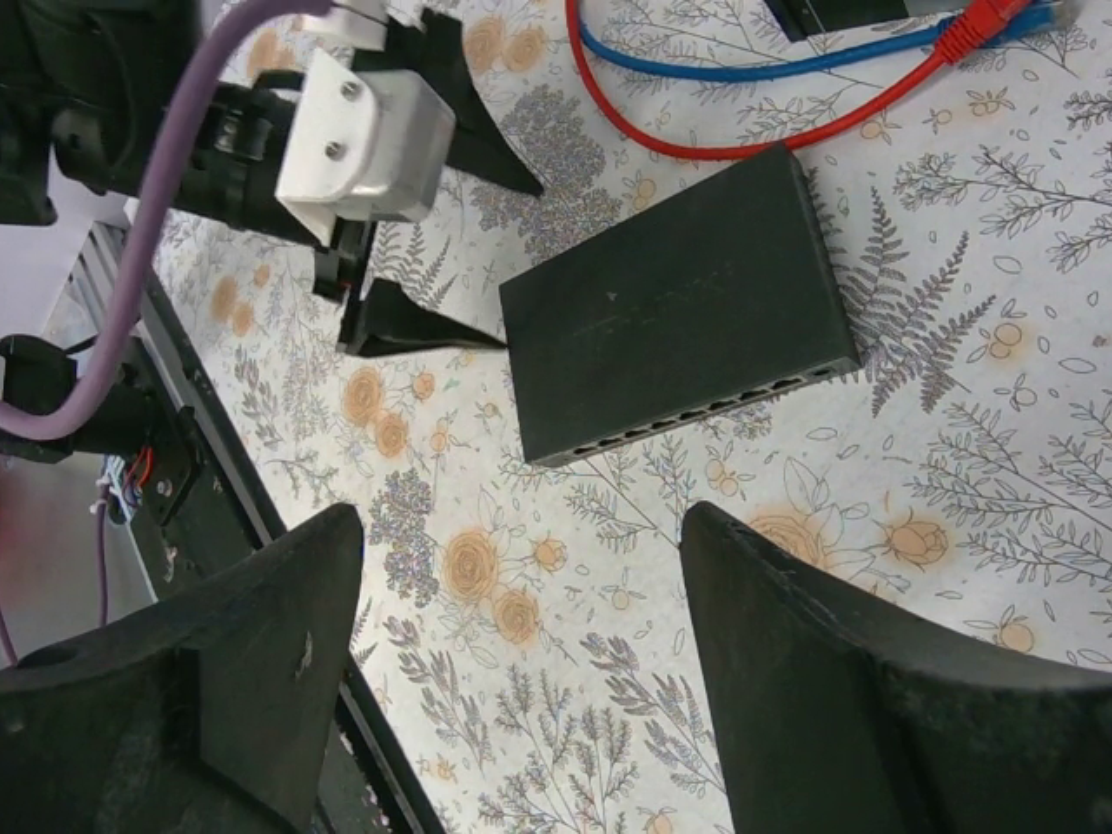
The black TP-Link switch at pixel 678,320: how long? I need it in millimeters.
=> 159 mm
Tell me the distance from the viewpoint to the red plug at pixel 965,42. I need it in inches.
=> 11 in
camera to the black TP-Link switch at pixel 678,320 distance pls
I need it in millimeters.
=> 333 mm
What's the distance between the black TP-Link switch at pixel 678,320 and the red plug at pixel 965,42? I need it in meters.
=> 0.15 m
